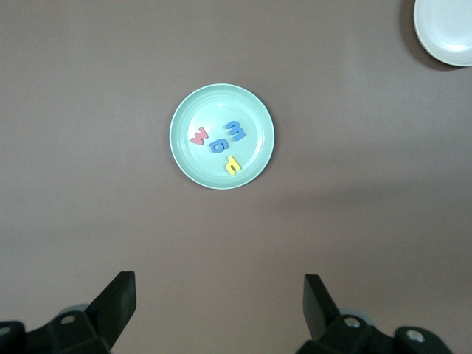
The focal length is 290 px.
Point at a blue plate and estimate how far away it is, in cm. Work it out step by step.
Pixel: (222, 127)
Opposite edges: (221, 83), (221, 189)
Apparent size = 189 − 83 = 106 px
True size ≈ 20.0 cm
Depth = focal length × true size / apparent size = 290 × 20.0 / 106 = 54.7 cm
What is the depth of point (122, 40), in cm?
54.5
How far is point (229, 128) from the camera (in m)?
0.562
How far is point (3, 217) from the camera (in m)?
0.592
